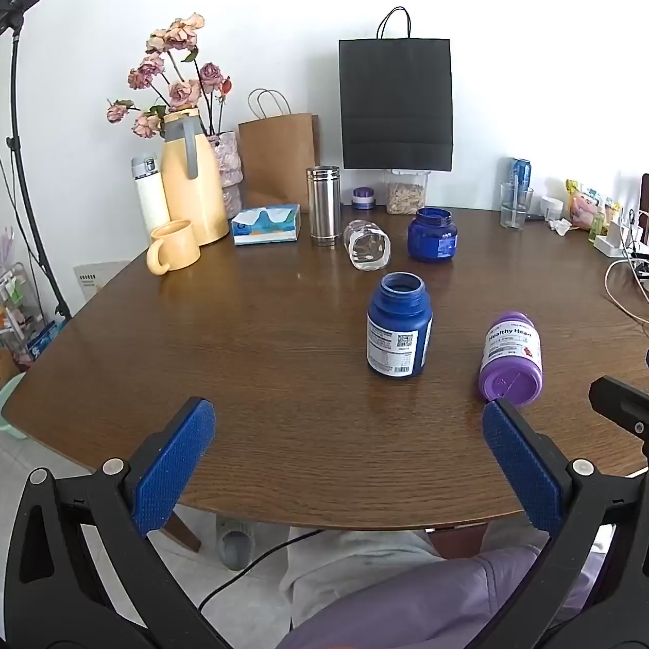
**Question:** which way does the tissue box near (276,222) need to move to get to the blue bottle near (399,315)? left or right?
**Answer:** right

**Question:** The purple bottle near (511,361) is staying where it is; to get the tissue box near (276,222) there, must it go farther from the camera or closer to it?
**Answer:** closer

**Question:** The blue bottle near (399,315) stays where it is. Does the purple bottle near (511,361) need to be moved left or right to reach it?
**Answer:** left

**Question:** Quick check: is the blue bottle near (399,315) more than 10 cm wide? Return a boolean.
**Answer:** false

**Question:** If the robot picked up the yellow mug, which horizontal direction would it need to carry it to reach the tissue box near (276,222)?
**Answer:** right

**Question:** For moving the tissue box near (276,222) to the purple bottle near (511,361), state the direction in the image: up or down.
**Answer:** down

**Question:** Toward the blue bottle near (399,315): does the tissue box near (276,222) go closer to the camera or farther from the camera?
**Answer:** closer

